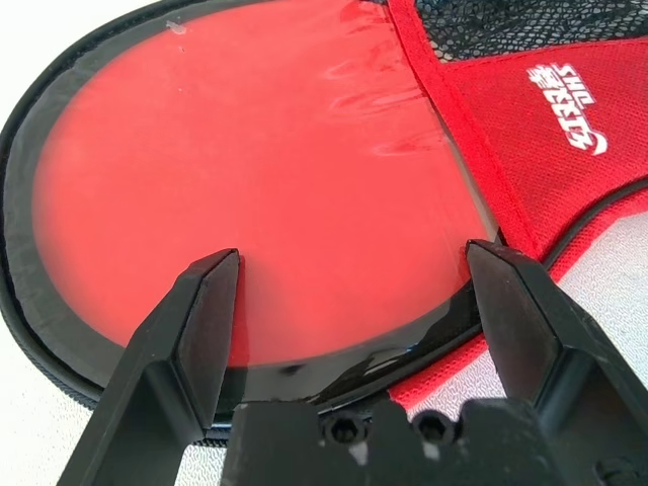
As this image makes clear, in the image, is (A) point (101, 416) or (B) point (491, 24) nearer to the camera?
(A) point (101, 416)

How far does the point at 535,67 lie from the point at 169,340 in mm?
171

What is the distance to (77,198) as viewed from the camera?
0.15 metres

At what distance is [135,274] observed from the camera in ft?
0.45

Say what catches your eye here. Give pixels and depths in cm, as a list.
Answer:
- case (252, 182): 14.9 cm

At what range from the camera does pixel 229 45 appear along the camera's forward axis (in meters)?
0.18

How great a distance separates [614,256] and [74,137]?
0.21 m

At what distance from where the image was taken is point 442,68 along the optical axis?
0.17 metres

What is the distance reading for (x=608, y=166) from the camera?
5.56 inches

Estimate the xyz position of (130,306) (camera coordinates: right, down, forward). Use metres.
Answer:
(-0.064, 0.021, 0.131)

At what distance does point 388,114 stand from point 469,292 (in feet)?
0.25

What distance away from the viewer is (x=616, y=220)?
137mm

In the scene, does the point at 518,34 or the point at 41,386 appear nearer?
the point at 41,386

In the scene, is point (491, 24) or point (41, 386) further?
point (491, 24)

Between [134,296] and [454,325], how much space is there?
0.341 feet

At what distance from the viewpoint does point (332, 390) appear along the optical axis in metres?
0.12

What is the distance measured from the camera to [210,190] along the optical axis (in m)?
0.15

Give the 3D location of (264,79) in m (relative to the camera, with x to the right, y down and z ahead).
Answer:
(-0.026, -0.070, 0.170)
